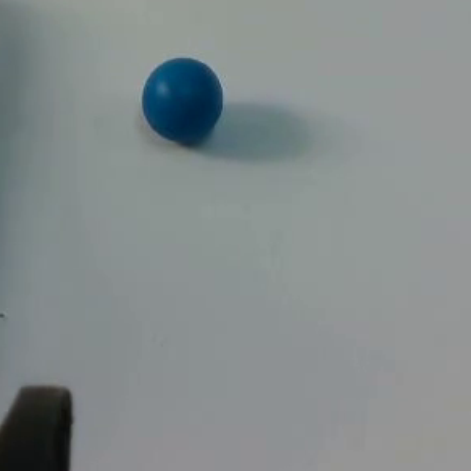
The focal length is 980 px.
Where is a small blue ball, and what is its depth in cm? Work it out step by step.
Location: (179, 99)
Edge pixels: (167, 140), (197, 60)
Apparent size = √((197 - 167)² + (140 - 60)²) = 85 px
Actual size ≈ 4.4 cm
Depth = focal length · actual size / apparent size = 980 · 4.4 / 85 = 50.7 cm
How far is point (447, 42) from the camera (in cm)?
57.0
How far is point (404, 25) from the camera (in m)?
0.582
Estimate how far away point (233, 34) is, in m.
0.581
